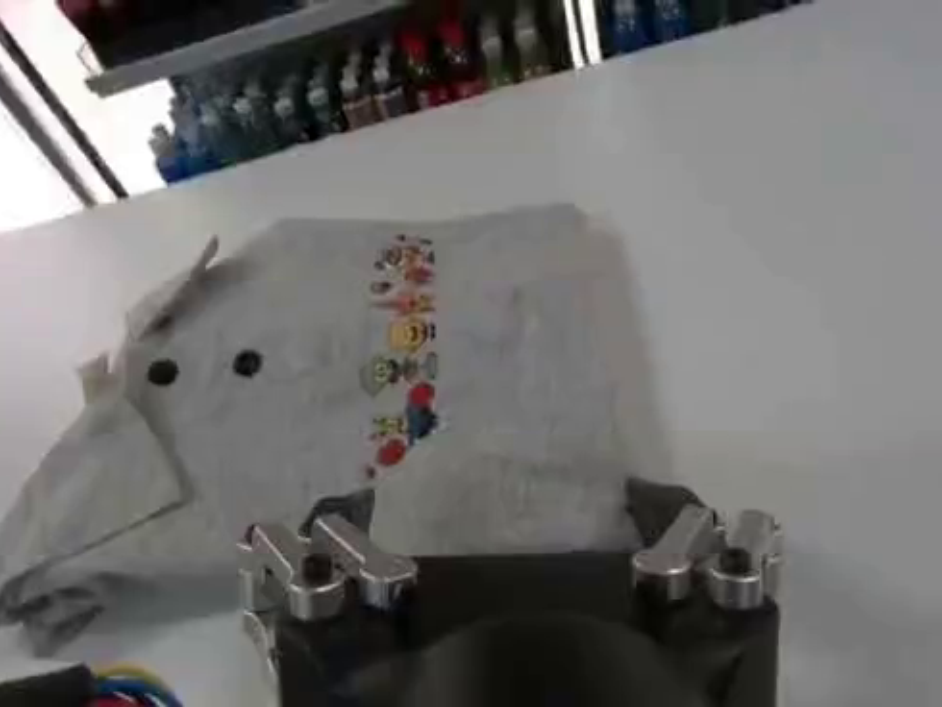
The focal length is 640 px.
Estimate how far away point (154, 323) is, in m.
0.317
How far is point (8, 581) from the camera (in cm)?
23.5
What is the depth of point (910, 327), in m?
0.260
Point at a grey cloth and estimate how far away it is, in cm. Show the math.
Position in the image: (195, 458)
Edge pixels: (47, 456), (613, 356)
Apparent size = sqrt((613 - 47)^2 + (456 - 356)^2) = 575 px
Real size ≈ 25.4 cm
Depth = focal length * real size / apparent size = 640 * 25.4 / 575 = 28.3 cm
